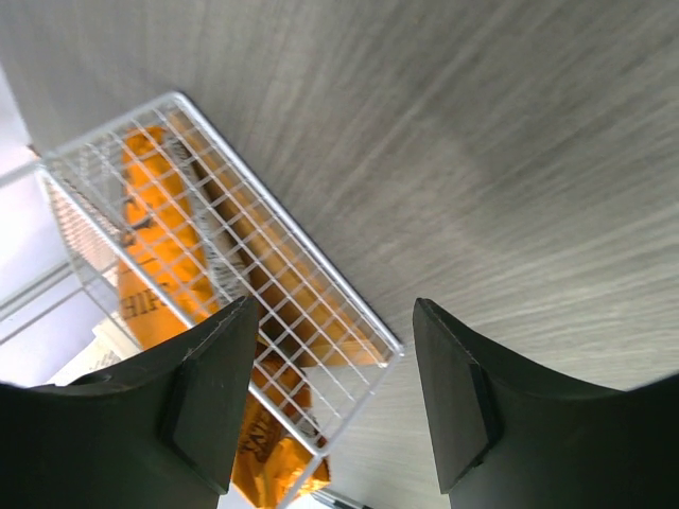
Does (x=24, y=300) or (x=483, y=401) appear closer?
(x=483, y=401)

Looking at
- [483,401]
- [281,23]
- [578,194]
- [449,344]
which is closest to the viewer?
[483,401]

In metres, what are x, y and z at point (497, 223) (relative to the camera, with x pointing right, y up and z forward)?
(0.058, 0.011, 0.153)

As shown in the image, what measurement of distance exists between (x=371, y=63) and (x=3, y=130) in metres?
0.53

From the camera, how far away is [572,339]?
0.17 m

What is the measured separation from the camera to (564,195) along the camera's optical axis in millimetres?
130

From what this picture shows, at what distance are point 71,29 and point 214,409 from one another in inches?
11.13

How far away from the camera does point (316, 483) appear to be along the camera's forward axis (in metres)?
0.23

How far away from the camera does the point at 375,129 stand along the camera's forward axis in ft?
0.53

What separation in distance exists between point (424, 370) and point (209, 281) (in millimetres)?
141

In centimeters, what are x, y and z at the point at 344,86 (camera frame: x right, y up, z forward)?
(0.1, 6.4, 15.7)

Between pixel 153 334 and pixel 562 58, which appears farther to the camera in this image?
pixel 153 334

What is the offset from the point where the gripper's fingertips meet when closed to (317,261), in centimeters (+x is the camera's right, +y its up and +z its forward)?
(-1.1, 1.4, 9.9)

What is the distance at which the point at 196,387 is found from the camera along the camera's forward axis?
87 mm

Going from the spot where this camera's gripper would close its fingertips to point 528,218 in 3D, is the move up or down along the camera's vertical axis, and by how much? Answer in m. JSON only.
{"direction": "up", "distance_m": 0.030}

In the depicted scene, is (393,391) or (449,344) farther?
(393,391)

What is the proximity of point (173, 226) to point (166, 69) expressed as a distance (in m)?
0.09

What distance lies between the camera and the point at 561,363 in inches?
7.02

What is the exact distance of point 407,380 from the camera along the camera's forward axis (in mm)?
280

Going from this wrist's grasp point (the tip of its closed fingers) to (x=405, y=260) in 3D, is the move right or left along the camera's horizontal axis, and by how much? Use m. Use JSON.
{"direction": "right", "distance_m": 0.034}

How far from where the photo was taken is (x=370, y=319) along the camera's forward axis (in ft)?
0.80

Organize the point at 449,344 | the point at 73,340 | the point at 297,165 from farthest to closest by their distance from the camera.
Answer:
the point at 73,340 > the point at 297,165 > the point at 449,344

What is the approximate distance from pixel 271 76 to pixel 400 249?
0.10 meters

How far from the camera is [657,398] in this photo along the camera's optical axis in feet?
0.13

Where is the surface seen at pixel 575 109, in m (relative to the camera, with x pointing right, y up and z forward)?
(0.064, 0.040, 0.113)

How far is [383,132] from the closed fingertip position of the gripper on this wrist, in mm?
68

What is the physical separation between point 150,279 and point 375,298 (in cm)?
11.9
